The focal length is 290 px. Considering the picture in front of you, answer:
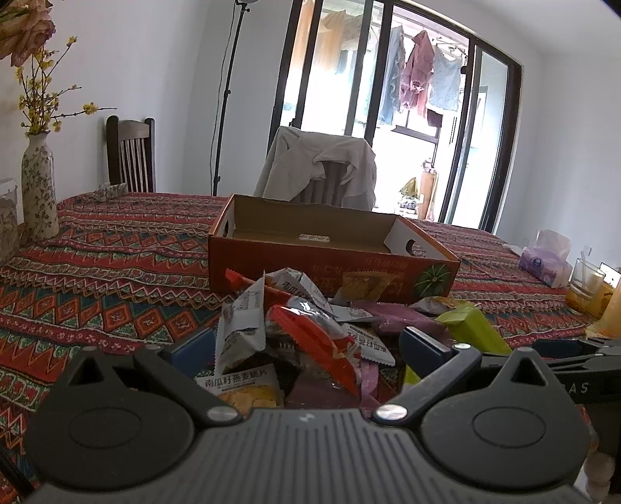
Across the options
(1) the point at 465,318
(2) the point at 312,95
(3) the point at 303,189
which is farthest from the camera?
(2) the point at 312,95

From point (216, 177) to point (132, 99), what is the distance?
919 mm

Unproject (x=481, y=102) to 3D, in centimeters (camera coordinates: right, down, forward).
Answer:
(189.2, -170.2, 240.9)

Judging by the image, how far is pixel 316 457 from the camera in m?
0.045

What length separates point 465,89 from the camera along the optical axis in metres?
2.024

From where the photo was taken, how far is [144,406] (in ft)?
0.177

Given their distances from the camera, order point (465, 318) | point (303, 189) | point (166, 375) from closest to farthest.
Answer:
point (166, 375)
point (465, 318)
point (303, 189)

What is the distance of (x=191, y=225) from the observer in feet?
1.682

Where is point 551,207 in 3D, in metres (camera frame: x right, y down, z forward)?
(2.366, -0.500, 2.048)

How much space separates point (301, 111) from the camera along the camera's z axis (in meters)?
1.925

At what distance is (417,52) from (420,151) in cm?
167.7

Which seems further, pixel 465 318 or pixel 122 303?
pixel 122 303

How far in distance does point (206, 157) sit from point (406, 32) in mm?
2488

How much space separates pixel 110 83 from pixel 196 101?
45.18 inches

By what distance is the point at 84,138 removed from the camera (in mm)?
588

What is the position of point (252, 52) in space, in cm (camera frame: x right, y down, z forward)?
(-38.1, -142.7, 160.5)

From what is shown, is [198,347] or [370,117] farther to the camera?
[370,117]

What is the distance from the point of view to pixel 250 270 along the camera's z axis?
323 millimetres

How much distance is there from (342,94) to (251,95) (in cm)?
72.7

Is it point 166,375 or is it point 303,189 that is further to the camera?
point 303,189

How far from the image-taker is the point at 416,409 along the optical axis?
0.196 ft

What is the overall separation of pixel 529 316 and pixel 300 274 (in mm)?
414

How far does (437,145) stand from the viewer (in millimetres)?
3749
